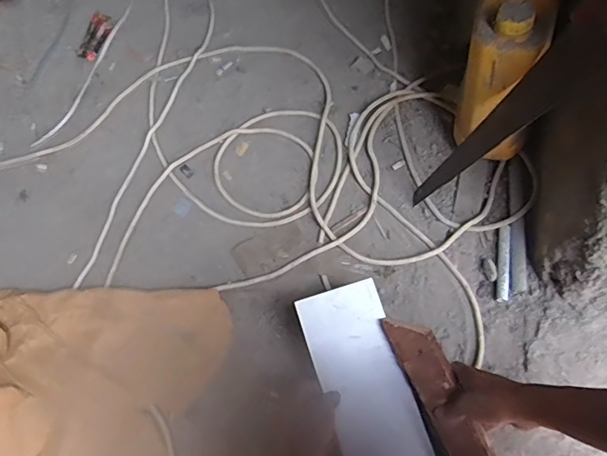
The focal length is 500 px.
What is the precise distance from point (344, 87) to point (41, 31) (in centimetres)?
64.1

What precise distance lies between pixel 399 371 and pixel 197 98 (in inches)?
23.96

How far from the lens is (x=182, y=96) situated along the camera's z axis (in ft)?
3.105

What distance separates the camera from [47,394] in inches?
30.00

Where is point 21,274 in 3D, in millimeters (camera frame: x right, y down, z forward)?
(-479, 79, 849)

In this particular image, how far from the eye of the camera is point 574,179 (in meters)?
0.652

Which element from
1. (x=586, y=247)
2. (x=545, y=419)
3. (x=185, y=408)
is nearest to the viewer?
(x=545, y=419)

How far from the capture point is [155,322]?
779 mm

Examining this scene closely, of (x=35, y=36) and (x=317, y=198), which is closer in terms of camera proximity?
(x=317, y=198)

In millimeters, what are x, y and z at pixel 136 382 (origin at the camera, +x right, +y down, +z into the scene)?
(-257, 237, 770)

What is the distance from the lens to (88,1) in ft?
3.504

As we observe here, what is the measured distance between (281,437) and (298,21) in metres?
0.776

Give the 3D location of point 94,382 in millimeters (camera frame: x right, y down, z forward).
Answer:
(-322, 237, 769)

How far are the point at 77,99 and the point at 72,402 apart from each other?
575mm

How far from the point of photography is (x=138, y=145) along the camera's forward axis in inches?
36.41

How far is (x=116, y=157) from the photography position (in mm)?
918

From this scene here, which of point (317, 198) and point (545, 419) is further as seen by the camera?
point (317, 198)

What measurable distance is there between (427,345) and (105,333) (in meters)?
0.489

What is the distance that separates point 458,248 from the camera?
82.7 centimetres

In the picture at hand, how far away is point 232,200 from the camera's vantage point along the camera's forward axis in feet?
2.898

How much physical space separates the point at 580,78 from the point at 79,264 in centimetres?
79.9

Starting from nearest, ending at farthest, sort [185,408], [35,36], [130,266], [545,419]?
[545,419]
[185,408]
[130,266]
[35,36]
